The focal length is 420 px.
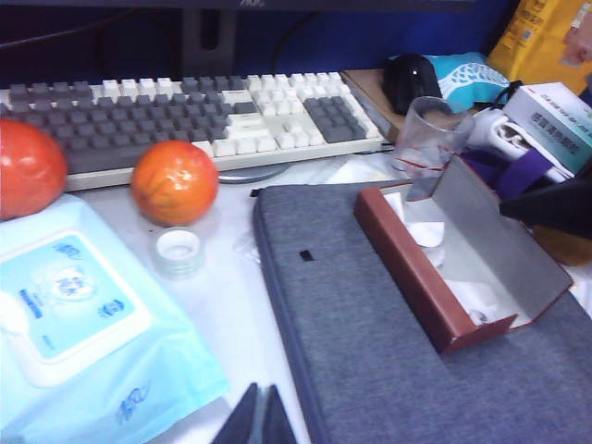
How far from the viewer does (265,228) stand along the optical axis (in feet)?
1.276

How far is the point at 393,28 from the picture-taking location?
0.648 m

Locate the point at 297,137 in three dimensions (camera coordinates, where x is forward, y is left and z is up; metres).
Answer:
(0.489, 0.008, 0.100)

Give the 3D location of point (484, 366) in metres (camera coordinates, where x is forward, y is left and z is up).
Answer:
(0.326, -0.139, -0.111)

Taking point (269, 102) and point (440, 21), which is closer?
point (269, 102)

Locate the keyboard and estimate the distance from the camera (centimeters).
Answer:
(184, 116), 46.5 centimeters

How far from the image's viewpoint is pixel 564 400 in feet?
1.037

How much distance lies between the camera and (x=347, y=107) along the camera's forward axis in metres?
0.547

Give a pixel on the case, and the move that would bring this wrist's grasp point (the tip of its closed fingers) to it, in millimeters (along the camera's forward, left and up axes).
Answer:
[434,286], offset (236, -112, -12)

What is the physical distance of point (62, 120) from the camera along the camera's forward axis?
0.410m

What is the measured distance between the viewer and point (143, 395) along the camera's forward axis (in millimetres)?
254

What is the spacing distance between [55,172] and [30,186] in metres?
0.022

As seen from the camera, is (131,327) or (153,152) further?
(153,152)

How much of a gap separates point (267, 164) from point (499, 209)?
245 millimetres

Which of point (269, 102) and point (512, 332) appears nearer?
point (512, 332)

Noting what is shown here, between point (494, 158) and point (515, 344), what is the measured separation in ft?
0.903

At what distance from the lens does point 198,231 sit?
0.406m

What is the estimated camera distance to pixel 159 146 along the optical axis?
0.366 meters

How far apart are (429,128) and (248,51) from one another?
0.259m
